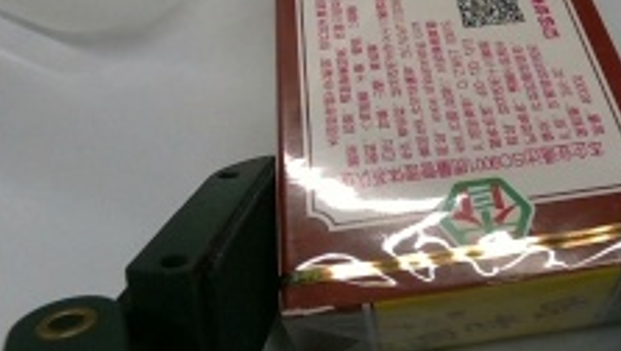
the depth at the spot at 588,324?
0.093 meters.
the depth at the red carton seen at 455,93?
0.085 meters.
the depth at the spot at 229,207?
0.079 meters.
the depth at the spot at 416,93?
0.087 meters.
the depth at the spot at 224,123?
0.132 meters.
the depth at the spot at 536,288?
0.082 meters.
